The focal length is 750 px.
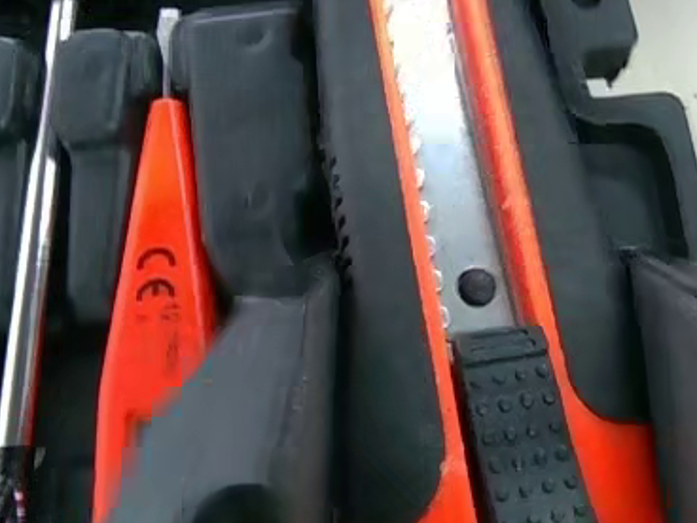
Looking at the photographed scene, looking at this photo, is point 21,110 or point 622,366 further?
point 21,110

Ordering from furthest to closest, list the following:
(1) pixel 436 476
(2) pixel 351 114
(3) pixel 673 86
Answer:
(3) pixel 673 86
(2) pixel 351 114
(1) pixel 436 476

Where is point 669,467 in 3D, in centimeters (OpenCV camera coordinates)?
(3.8, 2.4, 8.5)

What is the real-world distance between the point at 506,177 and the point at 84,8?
0.276 ft

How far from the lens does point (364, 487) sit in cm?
8.8

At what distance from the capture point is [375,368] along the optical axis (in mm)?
93

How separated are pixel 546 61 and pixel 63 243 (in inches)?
3.11

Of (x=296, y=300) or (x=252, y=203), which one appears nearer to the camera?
(x=296, y=300)

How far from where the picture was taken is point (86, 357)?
0.119 m

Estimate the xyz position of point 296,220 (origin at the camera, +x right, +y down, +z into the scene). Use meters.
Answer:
(-0.007, -0.006, 0.109)

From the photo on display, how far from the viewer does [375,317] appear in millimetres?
96

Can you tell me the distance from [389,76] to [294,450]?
6.1 cm

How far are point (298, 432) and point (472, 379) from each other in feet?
0.094

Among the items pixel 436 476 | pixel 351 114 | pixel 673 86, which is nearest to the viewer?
pixel 436 476

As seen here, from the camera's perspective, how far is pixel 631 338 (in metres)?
0.095

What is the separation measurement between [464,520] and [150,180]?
6.7cm

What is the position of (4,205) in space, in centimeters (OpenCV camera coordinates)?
(-5.3, -0.9, 12.2)

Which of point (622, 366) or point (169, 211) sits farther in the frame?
point (169, 211)

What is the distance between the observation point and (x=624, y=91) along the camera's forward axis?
0.133 meters

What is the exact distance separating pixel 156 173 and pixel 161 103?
0.040 feet

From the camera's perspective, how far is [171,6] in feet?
0.461

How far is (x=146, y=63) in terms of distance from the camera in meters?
0.124

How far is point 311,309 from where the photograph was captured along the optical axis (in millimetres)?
89
